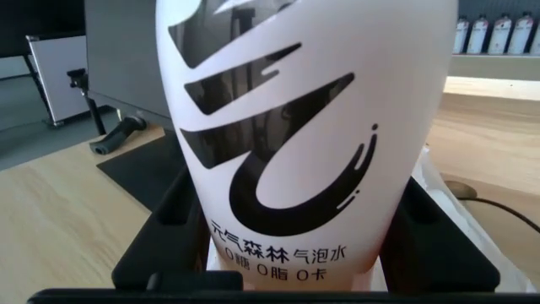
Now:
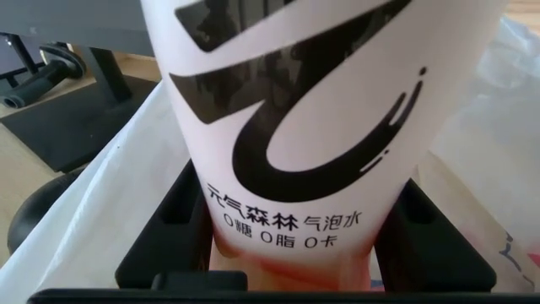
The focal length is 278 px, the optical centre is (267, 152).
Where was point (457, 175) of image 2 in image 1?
hidden
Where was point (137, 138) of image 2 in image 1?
hidden
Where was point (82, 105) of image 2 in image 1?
[155, 157]
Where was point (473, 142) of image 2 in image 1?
hidden
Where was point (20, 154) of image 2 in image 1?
[119, 194]
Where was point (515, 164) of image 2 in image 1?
hidden
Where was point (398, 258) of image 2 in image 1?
on the gripper
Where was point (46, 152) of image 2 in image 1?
[140, 194]
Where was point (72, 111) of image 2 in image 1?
[149, 161]
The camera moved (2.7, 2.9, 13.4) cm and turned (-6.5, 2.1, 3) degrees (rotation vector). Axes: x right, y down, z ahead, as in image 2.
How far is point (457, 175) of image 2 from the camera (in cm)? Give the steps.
Match in image 1: hidden, so can't triangulate
Depth by eye ≈ 15.4 cm
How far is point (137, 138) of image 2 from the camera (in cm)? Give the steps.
Match in image 1: hidden, so can't triangulate
Depth by eye ≈ 11.7 cm
